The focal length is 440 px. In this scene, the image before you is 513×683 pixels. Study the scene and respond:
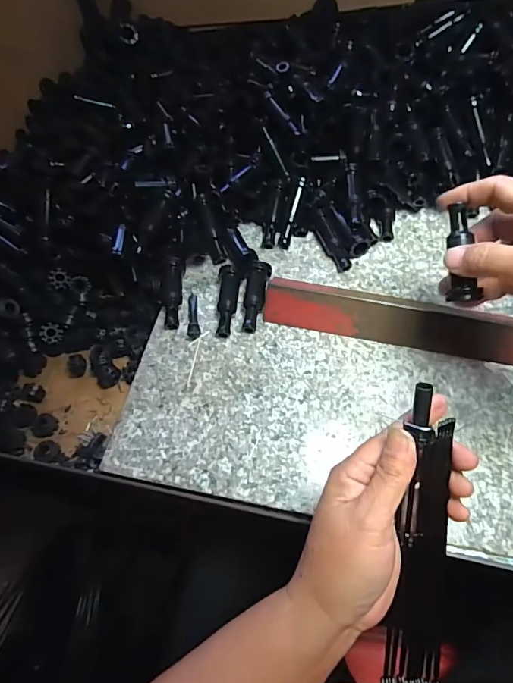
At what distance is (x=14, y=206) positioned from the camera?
453 millimetres

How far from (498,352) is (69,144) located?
505mm

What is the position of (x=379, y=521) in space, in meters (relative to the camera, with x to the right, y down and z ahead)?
(0.066, 0.097, 0.234)

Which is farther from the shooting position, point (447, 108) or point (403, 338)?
point (447, 108)

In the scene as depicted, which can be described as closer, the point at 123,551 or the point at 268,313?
the point at 268,313

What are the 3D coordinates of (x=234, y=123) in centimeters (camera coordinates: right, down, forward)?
(-2.3, -23.6, 47.3)

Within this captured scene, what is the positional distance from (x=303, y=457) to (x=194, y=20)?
0.623m

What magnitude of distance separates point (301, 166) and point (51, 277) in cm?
26.9

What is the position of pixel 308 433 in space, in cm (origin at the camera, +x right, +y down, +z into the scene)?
(4.2, 7.4, 35.2)

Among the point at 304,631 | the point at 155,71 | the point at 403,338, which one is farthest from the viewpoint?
the point at 155,71

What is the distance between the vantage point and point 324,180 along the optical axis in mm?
462

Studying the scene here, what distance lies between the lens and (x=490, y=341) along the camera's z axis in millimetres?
367

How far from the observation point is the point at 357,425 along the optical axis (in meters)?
0.353

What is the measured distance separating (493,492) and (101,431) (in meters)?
0.321

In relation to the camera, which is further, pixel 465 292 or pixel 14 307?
pixel 14 307

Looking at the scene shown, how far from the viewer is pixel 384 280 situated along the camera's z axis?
1.370ft

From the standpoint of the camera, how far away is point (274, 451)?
0.348 meters

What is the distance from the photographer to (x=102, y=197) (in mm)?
431

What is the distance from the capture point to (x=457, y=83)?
0.424 m

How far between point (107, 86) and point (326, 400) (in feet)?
1.668

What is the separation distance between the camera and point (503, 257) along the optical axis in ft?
0.790

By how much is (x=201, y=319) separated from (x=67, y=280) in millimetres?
137

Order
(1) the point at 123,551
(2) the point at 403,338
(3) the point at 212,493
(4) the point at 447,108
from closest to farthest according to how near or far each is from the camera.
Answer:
(3) the point at 212,493, (2) the point at 403,338, (4) the point at 447,108, (1) the point at 123,551
